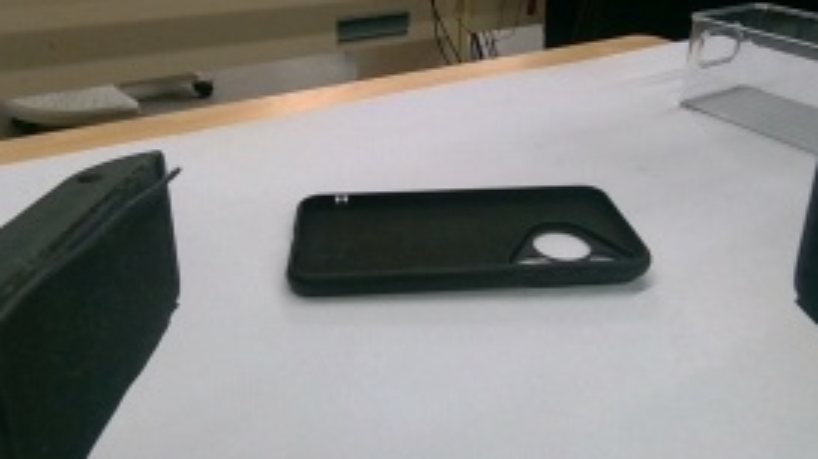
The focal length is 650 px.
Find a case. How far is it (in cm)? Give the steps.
Position in the image: (459, 238)
Endpoints: (290, 246), (635, 234)
Size in the image = √((635 - 290)² + (246 - 234)²) = 345 px
Physical size ≈ 17.0 cm
Depth = focal length × physical size / size in the image = 650 × 17.0 / 345 = 32.0 cm
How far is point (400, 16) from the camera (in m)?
1.742
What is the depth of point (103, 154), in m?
0.410
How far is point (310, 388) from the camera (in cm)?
23.5
